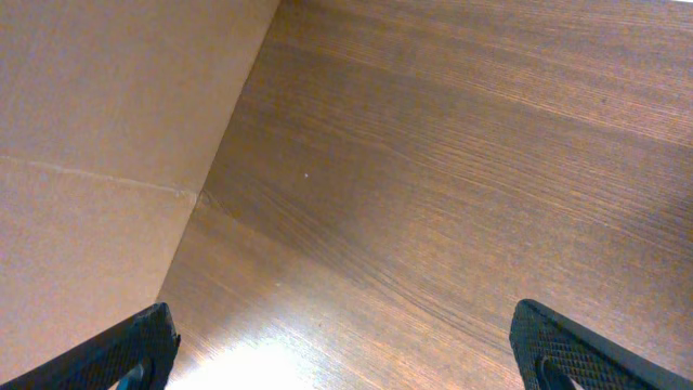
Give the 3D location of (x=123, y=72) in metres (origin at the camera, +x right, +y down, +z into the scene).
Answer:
(-0.256, -0.142, 0.398)

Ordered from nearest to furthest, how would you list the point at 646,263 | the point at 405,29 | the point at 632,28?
the point at 646,263
the point at 632,28
the point at 405,29

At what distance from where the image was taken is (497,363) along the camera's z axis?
382 mm

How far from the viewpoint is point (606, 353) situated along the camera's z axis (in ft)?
0.210

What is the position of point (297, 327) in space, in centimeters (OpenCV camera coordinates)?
(-6.8, 17.8, 47.5)

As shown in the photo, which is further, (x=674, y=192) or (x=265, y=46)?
(x=265, y=46)

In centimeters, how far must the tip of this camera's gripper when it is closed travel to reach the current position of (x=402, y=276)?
35.1

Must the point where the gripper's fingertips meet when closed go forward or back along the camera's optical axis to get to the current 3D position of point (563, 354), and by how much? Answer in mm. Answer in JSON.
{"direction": "back", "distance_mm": 21}

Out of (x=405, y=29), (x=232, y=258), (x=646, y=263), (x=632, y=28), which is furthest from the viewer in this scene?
(x=232, y=258)

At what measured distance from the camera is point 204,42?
0.473m

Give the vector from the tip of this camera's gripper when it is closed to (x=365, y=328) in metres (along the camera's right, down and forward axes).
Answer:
(0.023, 0.133, 0.345)

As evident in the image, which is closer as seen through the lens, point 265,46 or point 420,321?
point 420,321

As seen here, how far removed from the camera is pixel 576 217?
37.4 centimetres

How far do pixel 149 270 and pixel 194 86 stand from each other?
0.291 meters

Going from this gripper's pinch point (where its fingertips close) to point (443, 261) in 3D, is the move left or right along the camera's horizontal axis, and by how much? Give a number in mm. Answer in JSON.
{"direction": "right", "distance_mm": 115}

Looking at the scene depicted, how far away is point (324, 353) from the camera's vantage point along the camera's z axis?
0.456 m

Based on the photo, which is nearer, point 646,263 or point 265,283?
point 646,263

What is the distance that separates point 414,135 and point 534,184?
0.153 m

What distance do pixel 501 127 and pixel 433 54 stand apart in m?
0.133

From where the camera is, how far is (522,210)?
0.395 m

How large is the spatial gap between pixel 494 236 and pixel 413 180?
0.382ft

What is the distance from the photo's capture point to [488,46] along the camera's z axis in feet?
1.429

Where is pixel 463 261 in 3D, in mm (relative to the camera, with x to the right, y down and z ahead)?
(136, 77, 410)

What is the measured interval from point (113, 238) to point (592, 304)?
580 millimetres

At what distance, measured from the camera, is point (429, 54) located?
0.462 m

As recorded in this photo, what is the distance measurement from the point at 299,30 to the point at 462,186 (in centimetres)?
34.8

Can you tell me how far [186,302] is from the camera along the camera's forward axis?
0.551 m
